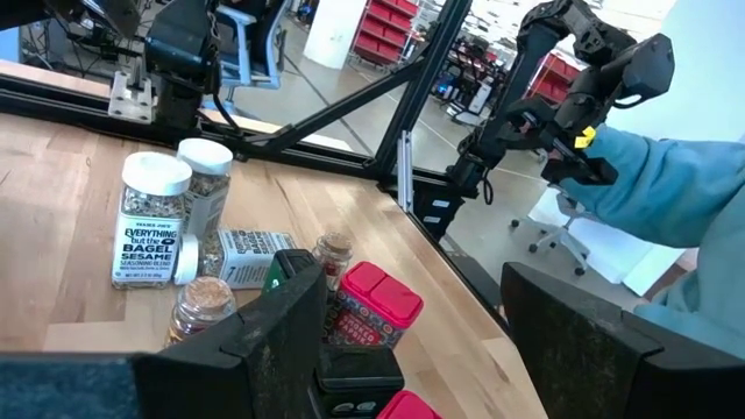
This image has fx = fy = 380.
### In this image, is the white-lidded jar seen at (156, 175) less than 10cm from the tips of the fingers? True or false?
false

